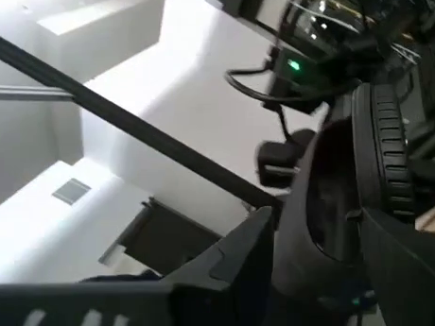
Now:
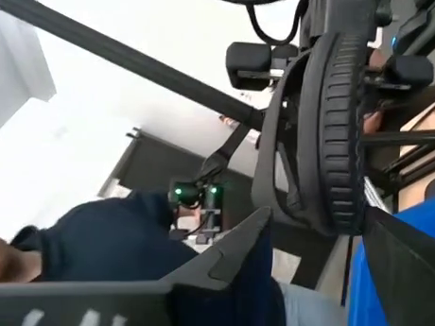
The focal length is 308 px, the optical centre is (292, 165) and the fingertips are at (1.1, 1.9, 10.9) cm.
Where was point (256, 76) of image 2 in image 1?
[281, 171]
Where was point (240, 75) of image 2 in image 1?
[268, 168]
